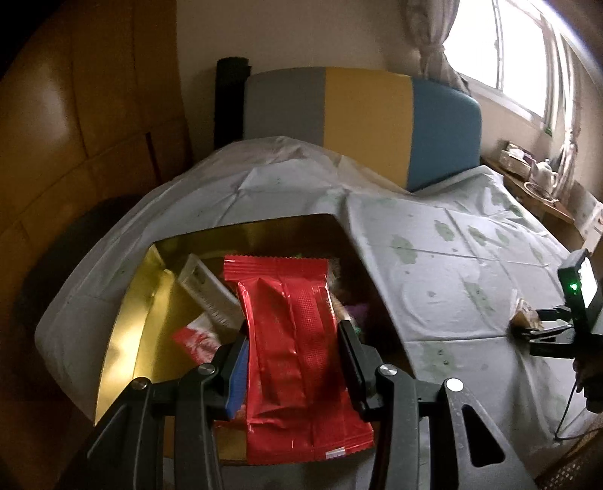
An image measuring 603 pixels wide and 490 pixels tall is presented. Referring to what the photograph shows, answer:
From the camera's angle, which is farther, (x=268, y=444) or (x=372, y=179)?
(x=372, y=179)

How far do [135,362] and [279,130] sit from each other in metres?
0.984

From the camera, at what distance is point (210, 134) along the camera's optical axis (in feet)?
3.907

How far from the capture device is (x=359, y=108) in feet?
2.530

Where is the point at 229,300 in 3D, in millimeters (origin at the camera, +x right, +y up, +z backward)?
(-71, -40, -240)

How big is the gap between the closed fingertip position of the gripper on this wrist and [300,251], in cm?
20.5

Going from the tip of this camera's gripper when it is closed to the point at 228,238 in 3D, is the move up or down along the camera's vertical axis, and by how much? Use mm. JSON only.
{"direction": "up", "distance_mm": 69}

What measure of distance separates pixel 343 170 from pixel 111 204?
89.0 centimetres

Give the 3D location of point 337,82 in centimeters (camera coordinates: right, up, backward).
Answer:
(17.4, 75.1, -73.6)

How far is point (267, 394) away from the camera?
0.088 meters

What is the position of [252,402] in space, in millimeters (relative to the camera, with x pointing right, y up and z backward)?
(-18, -59, -84)

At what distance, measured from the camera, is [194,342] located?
214 millimetres

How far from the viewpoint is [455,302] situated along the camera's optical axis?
0.860ft

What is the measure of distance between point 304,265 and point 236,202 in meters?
0.373

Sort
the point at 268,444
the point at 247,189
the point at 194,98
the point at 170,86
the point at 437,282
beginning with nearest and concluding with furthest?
the point at 268,444, the point at 437,282, the point at 247,189, the point at 170,86, the point at 194,98

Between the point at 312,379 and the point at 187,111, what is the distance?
1560mm

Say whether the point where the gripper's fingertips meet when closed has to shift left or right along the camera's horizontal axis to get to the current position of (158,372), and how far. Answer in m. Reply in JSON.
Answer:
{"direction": "left", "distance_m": 0.151}

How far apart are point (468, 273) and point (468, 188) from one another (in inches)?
28.10

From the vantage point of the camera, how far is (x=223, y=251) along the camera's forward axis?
326mm

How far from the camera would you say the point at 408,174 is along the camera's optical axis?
867mm

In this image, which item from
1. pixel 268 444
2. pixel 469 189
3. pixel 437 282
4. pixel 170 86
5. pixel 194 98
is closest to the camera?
pixel 268 444

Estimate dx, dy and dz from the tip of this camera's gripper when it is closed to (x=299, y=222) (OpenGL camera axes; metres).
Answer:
(0.005, 0.090, -0.184)

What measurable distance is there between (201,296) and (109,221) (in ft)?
1.777

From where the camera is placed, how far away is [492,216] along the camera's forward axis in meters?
0.586

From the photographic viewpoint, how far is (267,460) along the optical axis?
7.0 cm

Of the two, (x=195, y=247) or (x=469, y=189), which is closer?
(x=195, y=247)
